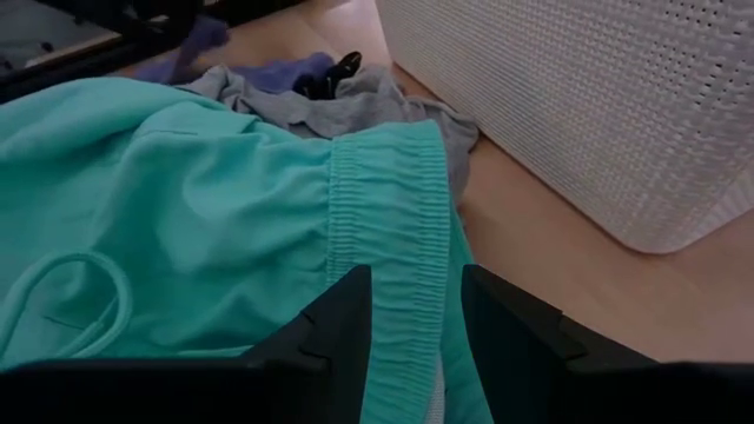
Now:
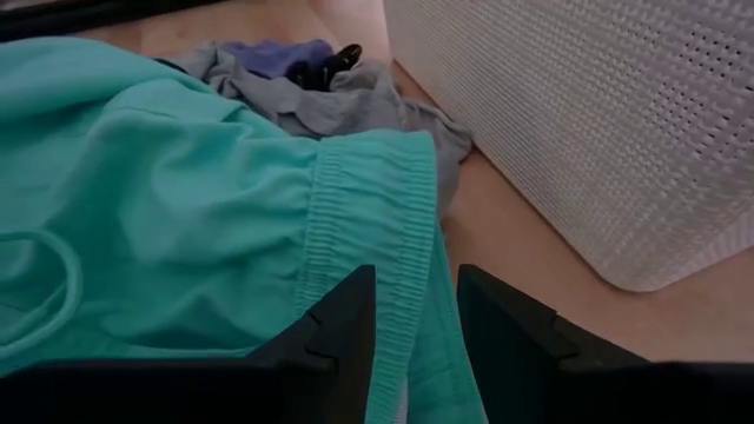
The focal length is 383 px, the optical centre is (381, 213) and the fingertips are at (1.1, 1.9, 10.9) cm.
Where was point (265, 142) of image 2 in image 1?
[282, 146]
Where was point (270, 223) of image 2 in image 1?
[295, 218]
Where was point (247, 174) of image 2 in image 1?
[269, 177]
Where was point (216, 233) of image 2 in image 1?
[246, 234]
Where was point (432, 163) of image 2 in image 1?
[441, 148]
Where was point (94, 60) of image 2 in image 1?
[120, 94]
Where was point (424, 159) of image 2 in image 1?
[433, 145]
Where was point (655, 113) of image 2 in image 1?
[651, 72]
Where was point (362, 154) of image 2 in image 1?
[373, 147]
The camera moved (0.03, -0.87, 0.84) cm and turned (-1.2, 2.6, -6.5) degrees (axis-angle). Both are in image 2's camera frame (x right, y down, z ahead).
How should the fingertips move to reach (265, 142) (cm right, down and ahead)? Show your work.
Match in image 1: (282, 146)
Lens distortion: small
Corrected for the turn = (282, 146) rotated by (1.2, -2.6, 6.5) degrees = (272, 125)
Parallax in y = 125 - 142 = -17 px
Pixels from centre = 125 - 213 = -88 px
Depth = (focal length × move down - pixels from centre × move ahead) / parallax = (383 × (-0.87) - (-88) × 0.84) / (-17) = (-333.21 - (-73.92)) / (-17) = -259.29 / (-17) = 15.3 cm
Right of the camera = (x - centre x) × depth / focal length = (265 - 381) × 15.3 / 383 = -4.6 cm
Down from the camera = (y - centre y) × depth / focal length = (142 - 213) × 15.3 / 383 = -2.8 cm
From the fingertips = (right, down, depth) - fingertips = (-4.6, -2.8, 15.3) - (1.1, 1.9, 10.9) = (-5.7, -4.7, 4.4) cm
Between the fingers? no
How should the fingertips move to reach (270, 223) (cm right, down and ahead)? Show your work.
Match in image 1: (295, 218)
Lens distortion: small
Corrected for the turn = (295, 218) rotated by (1.2, -2.6, 6.5) degrees = (277, 199)
Parallax in y = 199 - 223 = -24 px
Pixels from centre = 199 - 213 = -14 px
Depth = (focal length × move down - pixels from centre × move ahead) / parallax = (383 × (-0.87) - (-14) × 0.84) / (-24) = (-333.21 - (-11.76)) / (-24) = -321.45 / (-24) = 13.4 cm
Right of the camera = (x - centre x) × depth / focal length = (270 - 381) × 13.4 / 383 = -3.9 cm
Down from the camera = (y - centre y) × depth / focal length = (223 - 213) × 13.4 / 383 = 0.3 cm
From the fingertips = (right, down, depth) - fingertips = (-3.9, 0.3, 13.4) - (1.1, 1.9, 10.9) = (-5.0, -1.6, 2.5) cm
Between the fingers? no
